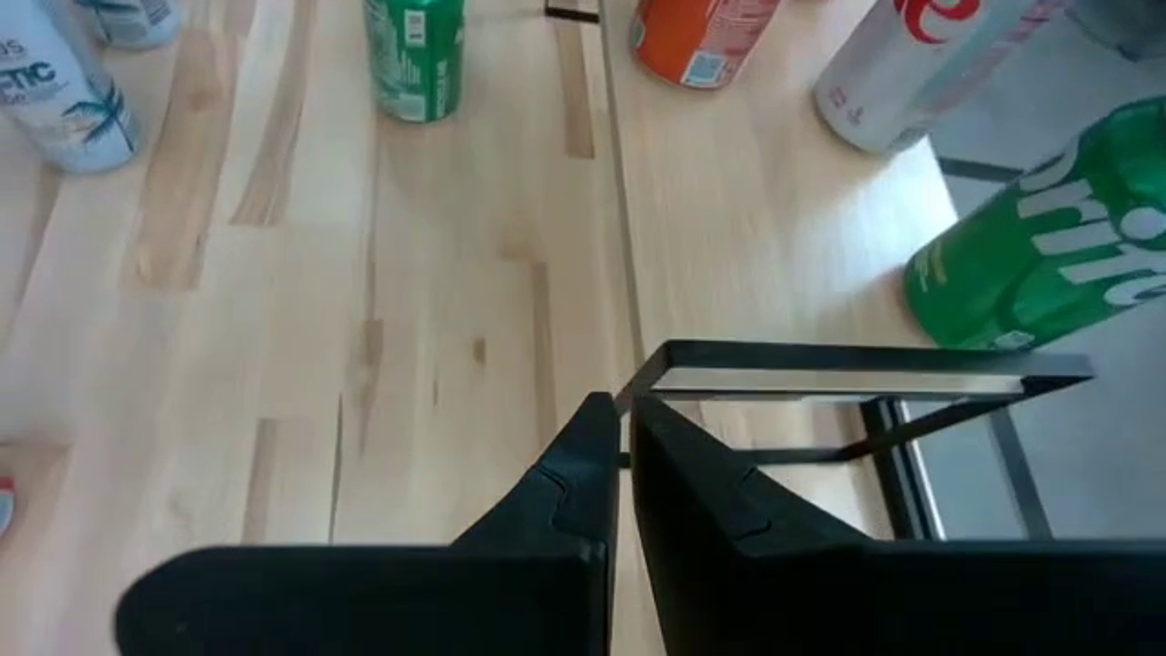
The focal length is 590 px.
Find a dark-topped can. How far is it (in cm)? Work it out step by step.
Location: (414, 28)
Endpoints: (370, 61), (461, 61)
Apparent size = 461 - 370 = 91 px
Actual size ~ 6.0 cm
Distance = focal length * actual size / apparent size = 590 * 6.0 / 91 = 38.9 cm
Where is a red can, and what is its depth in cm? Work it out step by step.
Location: (695, 35)
Endpoints: (633, 44), (755, 44)
Apparent size = 755 - 633 = 122 px
Actual size ~ 6.1 cm
Distance = focal length * actual size / apparent size = 590 * 6.1 / 122 = 29.5 cm
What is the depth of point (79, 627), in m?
0.28
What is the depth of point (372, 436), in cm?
34.8
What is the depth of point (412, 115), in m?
0.43
